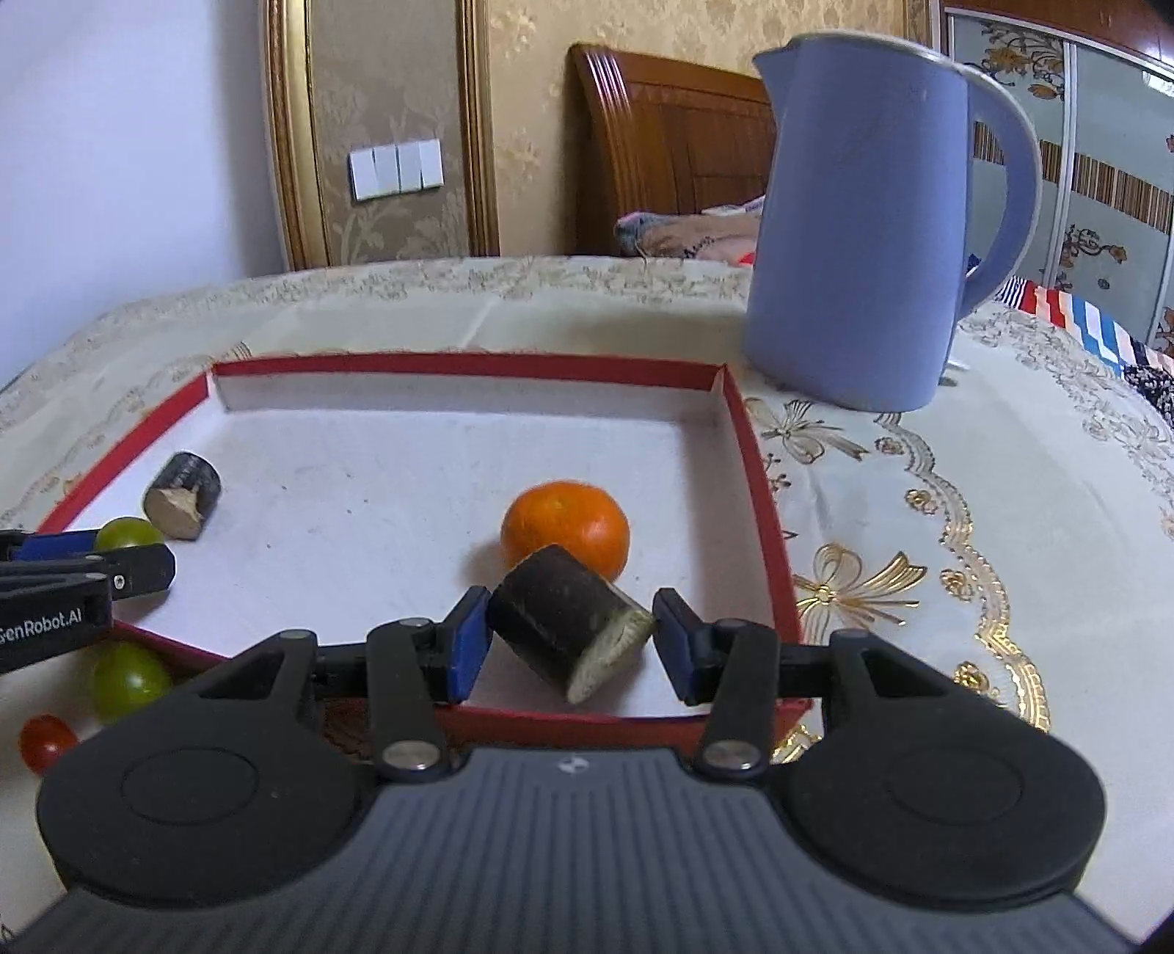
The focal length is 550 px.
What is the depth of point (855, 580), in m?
0.191
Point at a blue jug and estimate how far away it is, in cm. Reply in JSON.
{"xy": [862, 289], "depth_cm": 27.0}
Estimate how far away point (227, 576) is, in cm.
19.6
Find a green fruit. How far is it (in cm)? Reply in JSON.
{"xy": [128, 677], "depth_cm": 12.3}
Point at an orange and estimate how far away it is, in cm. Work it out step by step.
Position in the image: (580, 518)
Endpoints: (504, 518), (629, 536)
Size in pixels = √((629 - 504)² + (536 - 518)²) = 126 px
True size ≈ 4.2 cm
Depth = focal length × true size / size in pixels = 550 × 4.2 / 126 = 18.3 cm
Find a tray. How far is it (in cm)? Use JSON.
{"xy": [373, 475], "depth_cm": 24.9}
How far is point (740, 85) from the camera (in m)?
1.165
